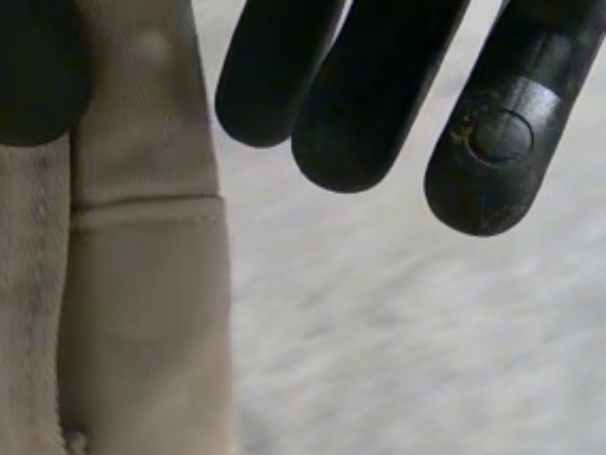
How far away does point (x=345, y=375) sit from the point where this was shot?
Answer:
It's roughly 55.9 cm from the lens.
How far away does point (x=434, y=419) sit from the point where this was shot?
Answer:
It's roughly 56.7 cm from the lens.
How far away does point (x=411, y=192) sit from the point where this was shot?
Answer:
It's roughly 62.1 cm from the lens.
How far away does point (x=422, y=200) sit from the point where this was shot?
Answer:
It's roughly 62.0 cm from the lens.
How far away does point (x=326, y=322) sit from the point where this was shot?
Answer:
It's roughly 56.8 cm from the lens.
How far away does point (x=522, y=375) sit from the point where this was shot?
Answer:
It's roughly 59.6 cm from the lens.
